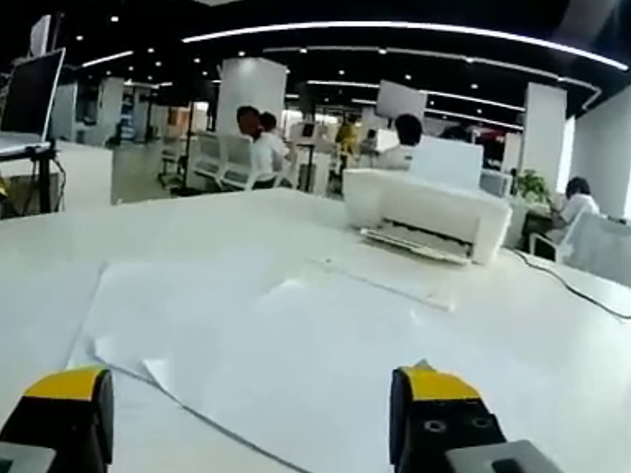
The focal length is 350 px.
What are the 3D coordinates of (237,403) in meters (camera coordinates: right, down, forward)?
(-0.058, 0.138, 0.255)

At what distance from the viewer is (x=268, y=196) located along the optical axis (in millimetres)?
1123

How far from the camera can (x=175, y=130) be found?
15.153 ft

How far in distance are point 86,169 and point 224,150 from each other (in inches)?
70.81

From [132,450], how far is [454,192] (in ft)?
2.480

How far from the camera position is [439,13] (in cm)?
327.8

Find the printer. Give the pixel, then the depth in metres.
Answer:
[423,215], 0.817 metres

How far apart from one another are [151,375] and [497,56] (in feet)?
18.142

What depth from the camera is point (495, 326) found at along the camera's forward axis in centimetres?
46.0

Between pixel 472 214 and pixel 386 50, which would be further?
pixel 386 50

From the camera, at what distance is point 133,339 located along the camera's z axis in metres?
0.297

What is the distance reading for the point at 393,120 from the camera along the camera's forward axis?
3.281 m

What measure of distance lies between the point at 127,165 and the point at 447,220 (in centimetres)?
494.4

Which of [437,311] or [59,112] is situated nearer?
[437,311]

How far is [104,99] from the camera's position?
13.821 ft

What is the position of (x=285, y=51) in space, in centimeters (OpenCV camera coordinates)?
(-40.3, -304.2, 511.7)

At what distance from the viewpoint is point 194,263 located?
50.9cm

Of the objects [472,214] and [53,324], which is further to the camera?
[472,214]
